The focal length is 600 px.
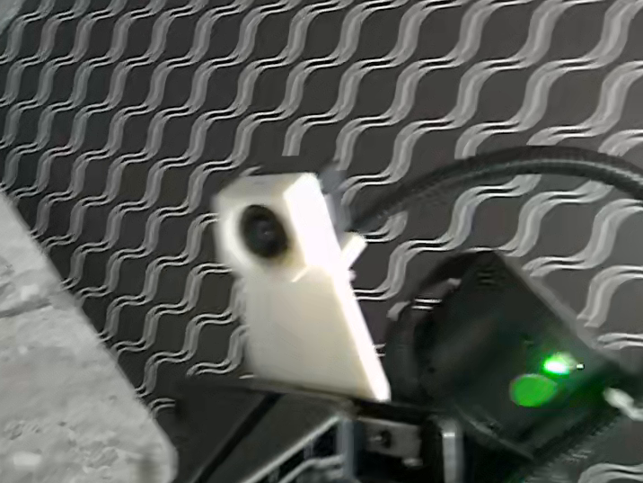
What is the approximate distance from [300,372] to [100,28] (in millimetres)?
625

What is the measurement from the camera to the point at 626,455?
66.7 cm

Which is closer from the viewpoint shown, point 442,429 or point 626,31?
point 442,429

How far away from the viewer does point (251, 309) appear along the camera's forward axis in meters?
0.229

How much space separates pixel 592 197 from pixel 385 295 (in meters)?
0.201

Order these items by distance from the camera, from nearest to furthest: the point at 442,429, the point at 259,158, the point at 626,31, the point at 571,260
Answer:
the point at 442,429 → the point at 626,31 → the point at 571,260 → the point at 259,158

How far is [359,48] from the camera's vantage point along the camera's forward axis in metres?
0.655

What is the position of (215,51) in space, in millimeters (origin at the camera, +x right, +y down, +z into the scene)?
(-124, -208, 685)

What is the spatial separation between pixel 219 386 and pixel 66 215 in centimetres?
60.8

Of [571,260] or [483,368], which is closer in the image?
[483,368]

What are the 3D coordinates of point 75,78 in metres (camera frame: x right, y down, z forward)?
(-0.319, -0.199, 0.726)

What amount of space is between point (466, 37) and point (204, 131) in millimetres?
288

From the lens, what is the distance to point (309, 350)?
0.753ft

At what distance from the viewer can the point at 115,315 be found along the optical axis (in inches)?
29.86

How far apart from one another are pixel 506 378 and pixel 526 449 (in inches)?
0.96

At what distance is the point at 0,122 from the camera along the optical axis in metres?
0.759

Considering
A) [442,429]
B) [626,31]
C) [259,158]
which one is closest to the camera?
[442,429]

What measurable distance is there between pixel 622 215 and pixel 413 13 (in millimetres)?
252

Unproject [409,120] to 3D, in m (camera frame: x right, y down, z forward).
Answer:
(0.081, -0.119, 0.657)

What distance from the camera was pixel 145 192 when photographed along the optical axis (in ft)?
2.382

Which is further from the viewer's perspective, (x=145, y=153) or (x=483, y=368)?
(x=145, y=153)

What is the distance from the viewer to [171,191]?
0.719 metres

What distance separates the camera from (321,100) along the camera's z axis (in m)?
0.670
